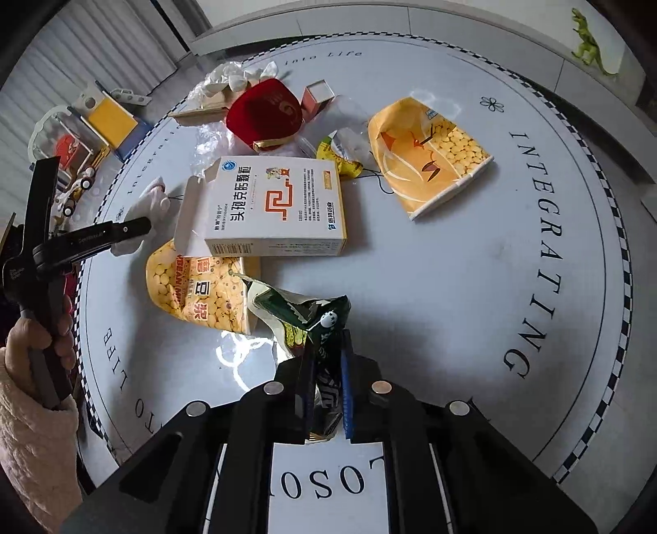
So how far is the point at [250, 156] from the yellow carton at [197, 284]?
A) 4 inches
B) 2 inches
A) 4 inches
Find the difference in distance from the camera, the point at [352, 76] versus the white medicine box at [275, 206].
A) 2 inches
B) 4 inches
B) 4 inches
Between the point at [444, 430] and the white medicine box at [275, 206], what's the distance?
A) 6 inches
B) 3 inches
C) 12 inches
A) 6 inches
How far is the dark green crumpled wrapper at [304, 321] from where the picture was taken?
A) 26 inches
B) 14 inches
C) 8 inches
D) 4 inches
D) 4 inches
